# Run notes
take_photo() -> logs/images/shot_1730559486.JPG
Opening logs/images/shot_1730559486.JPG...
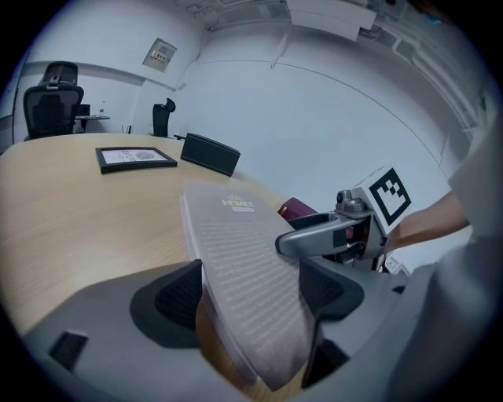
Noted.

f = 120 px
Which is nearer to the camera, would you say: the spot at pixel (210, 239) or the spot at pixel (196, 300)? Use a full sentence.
Checking the spot at pixel (210, 239) against the spot at pixel (196, 300), the one with less depth is the spot at pixel (196, 300).
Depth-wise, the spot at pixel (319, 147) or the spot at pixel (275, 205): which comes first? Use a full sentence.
Of the spot at pixel (319, 147) and the spot at pixel (275, 205), the one in front from the camera's view is the spot at pixel (275, 205).
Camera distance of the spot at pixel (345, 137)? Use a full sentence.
The camera is separated from the spot at pixel (345, 137) by 98.0 cm.
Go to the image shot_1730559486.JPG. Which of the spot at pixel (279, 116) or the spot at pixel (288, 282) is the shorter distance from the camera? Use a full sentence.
Measured from the camera, the closer of the spot at pixel (279, 116) and the spot at pixel (288, 282) is the spot at pixel (288, 282).
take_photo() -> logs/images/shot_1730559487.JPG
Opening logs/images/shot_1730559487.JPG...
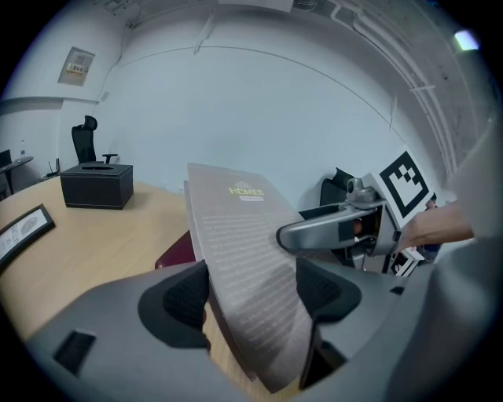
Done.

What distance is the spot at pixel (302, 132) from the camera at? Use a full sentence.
The range from the camera to the spot at pixel (302, 132) is 103.3 cm.
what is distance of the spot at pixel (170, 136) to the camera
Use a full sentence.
The range from the camera to the spot at pixel (170, 136) is 106.6 cm.
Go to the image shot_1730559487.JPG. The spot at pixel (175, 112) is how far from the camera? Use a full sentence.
The spot at pixel (175, 112) has a depth from the camera of 96.8 cm.
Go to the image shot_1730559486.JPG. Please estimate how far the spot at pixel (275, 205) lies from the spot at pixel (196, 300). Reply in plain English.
Straight-line distance, the spot at pixel (275, 205) to the spot at pixel (196, 300): 34.4 cm.
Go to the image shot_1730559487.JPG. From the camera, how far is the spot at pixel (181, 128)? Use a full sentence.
From the look of it, the spot at pixel (181, 128) is 103.8 cm from the camera.
